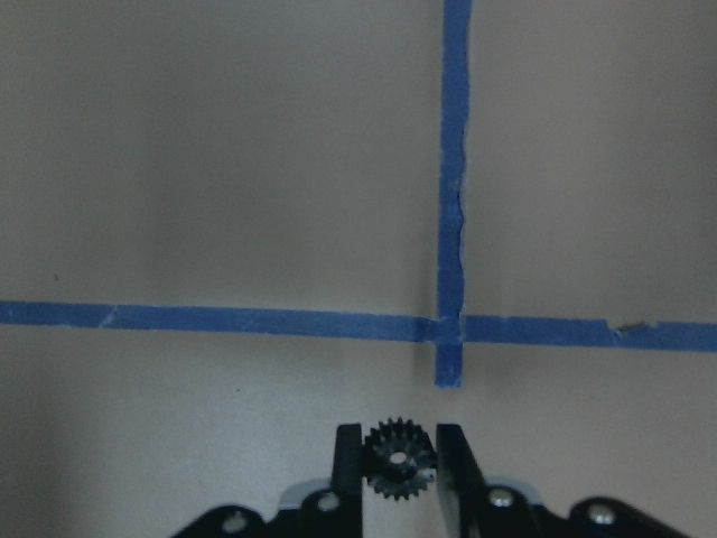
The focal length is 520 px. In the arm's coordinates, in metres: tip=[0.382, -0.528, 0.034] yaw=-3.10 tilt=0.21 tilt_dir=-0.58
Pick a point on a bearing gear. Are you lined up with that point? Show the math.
Bearing gear: at (394, 454)
Going straight down, the gripper lands at: (399, 456)
Gap right in the picture ≈ -0.001 m
Gap up in the picture ≈ 0.002 m
Picture right, in the arm's axes = (cos(yaw), sin(yaw)) = (cos(-3.10), sin(-3.10)) = (-0.999, -0.042)
Picture up, in the arm's axes = (-sin(yaw), cos(yaw)) = (0.042, -0.999)
Move = gap right × picture right + gap up × picture up = -0.001 × (-0.999, -0.042) + 0.002 × (0.042, -0.999) = (0.001, -0.002) m
New position = tip + move = (0.382, -0.528) + (0.001, -0.002) = (0.383, -0.530) m
Distance to move = √(0.001² + (-0.002)²) = 0.002 m
Lined up (within 0.02 m)? 0.002 < 0.02, so yes
